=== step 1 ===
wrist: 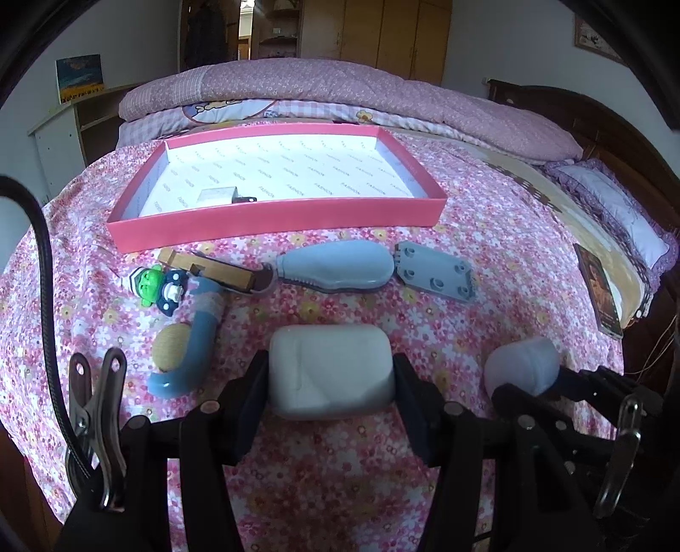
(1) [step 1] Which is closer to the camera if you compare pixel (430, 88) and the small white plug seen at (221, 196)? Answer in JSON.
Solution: {"result": "small white plug seen at (221, 196)"}
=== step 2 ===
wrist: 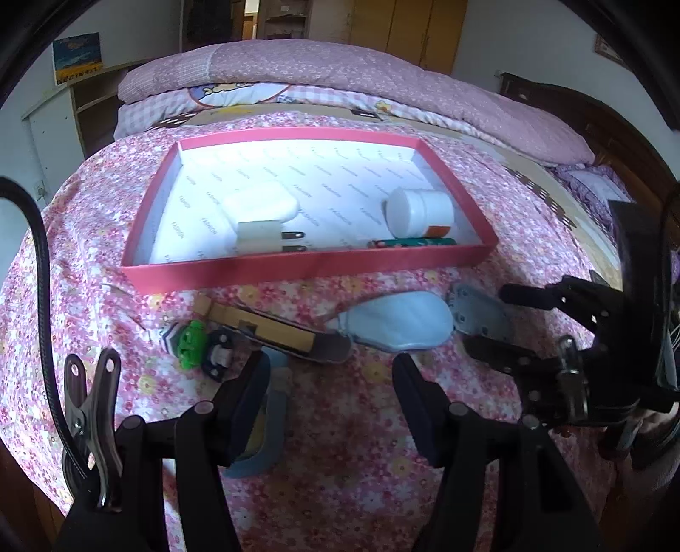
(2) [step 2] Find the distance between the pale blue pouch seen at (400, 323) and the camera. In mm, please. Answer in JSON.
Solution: {"result_mm": 153}
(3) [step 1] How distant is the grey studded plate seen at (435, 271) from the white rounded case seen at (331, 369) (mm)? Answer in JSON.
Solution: {"result_mm": 124}
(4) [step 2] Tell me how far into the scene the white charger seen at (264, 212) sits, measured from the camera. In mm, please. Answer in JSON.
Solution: {"result_mm": 173}
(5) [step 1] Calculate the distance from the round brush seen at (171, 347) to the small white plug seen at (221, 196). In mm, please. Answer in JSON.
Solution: {"result_mm": 113}
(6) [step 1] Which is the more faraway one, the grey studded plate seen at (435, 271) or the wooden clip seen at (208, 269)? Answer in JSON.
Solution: {"result": "grey studded plate"}
